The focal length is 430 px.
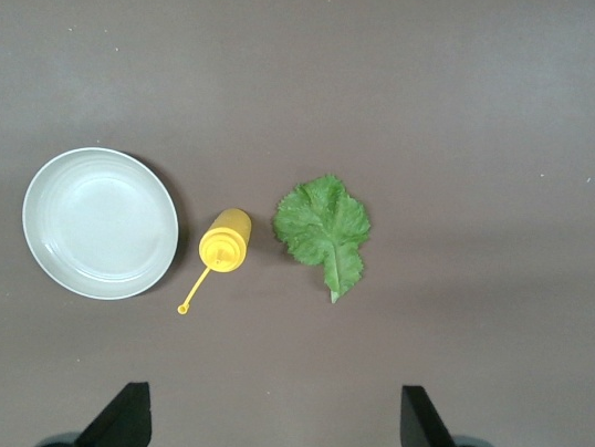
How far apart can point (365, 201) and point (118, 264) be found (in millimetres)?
342

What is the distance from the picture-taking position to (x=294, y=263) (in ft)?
1.923

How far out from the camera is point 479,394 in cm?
62.0

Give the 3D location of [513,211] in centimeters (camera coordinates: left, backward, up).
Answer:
(-29.2, -56.8, 1.6)

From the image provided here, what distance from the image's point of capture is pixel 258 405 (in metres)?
0.627

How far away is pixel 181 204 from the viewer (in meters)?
0.571

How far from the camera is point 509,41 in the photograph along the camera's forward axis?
20.84 inches

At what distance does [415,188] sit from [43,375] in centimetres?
59.3

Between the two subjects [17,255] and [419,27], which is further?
[17,255]

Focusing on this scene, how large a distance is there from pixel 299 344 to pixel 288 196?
0.216m

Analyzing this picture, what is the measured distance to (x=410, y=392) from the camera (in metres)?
0.137

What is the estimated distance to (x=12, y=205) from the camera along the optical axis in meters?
0.574

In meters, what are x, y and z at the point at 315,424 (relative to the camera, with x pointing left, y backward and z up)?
(-0.028, -0.632, -0.303)

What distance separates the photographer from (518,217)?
57.0 cm

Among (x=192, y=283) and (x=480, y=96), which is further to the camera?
(x=192, y=283)

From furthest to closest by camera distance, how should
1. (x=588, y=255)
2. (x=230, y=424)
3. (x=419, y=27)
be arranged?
(x=230, y=424) → (x=588, y=255) → (x=419, y=27)

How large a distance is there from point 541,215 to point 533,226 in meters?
0.018

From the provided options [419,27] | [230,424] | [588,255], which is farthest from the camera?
[230,424]

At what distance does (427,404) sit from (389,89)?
18.71 inches

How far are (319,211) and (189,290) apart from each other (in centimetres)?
21.3

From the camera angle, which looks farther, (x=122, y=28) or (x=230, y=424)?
(x=230, y=424)

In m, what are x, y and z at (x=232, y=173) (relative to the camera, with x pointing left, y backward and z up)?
(0.084, -0.563, 0.065)

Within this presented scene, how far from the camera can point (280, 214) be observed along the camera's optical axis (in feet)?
1.806
